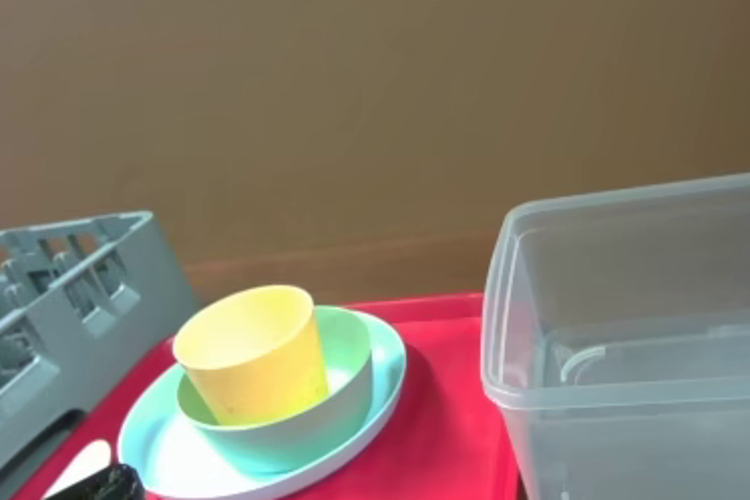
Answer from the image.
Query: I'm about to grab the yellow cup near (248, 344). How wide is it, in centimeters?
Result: roughly 6.8 centimetres
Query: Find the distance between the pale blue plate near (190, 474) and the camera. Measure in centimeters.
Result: roughly 37.6 centimetres
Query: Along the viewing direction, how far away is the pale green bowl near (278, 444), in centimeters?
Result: roughly 34.7 centimetres
